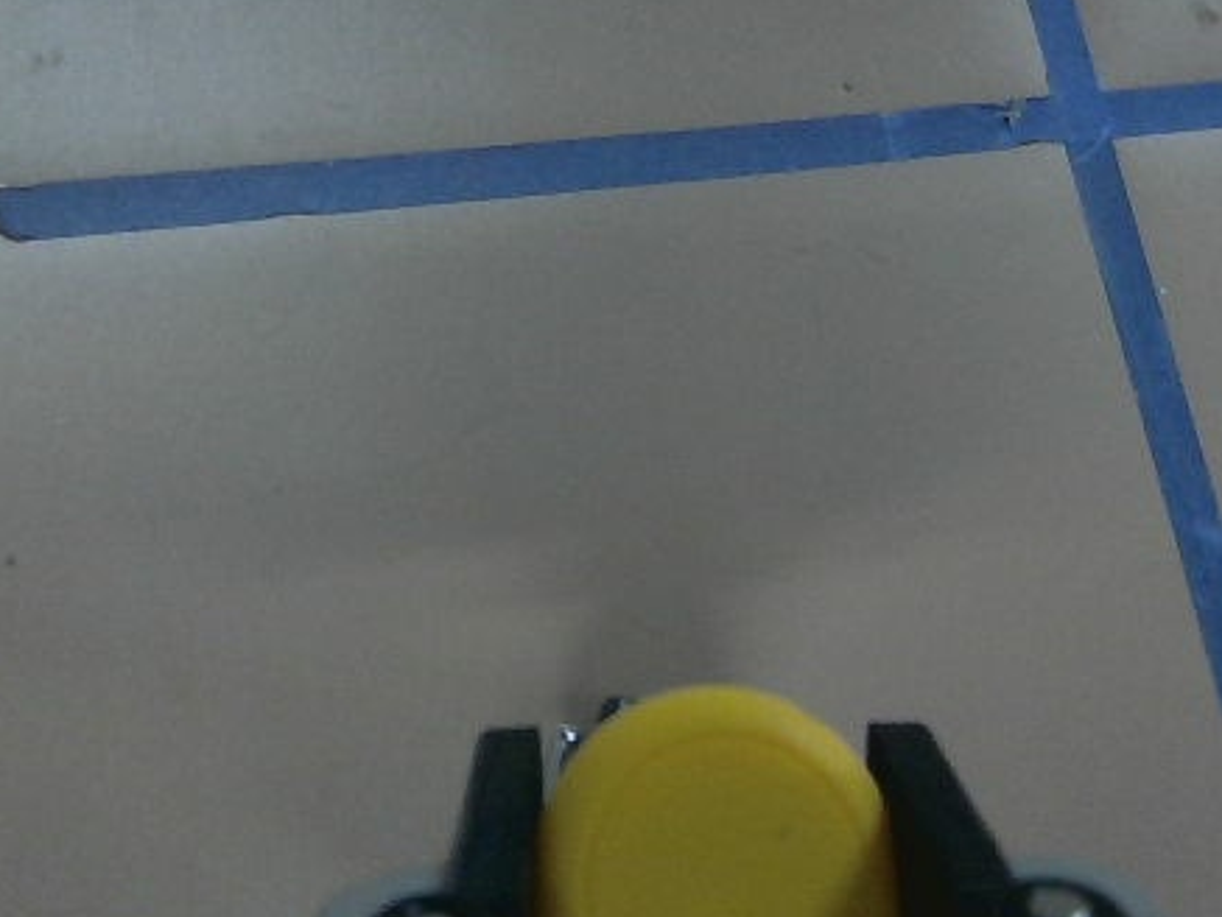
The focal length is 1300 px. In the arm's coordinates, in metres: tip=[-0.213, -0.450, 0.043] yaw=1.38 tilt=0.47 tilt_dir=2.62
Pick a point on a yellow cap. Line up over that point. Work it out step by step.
Yellow cap: at (717, 859)
Spot straight below the gripper: (702, 809)
Error right in the picture ≈ -0.004 m
Error up in the picture ≈ -0.005 m
Picture right, in the arm's axes = (cos(yaw), sin(yaw)) = (cos(1.38), sin(1.38)) = (0.190, 0.982)
Picture up, in the arm's axes = (-sin(yaw), cos(yaw)) = (-0.982, 0.190)
Move = error right × picture right + error up × picture up = -0.004 × (0.190, 0.982) + (-0.005) × (-0.982, 0.190) = (0.004, -0.005) m
Target = tip + move = (-0.213, -0.450) + (0.004, -0.005) = (-0.209, -0.455) m
Distance to move = √(0.004² + (-0.005)²) = 0.006 m
Lined up before the move (within 0.02 m)? 0.006 < 0.02, so yes
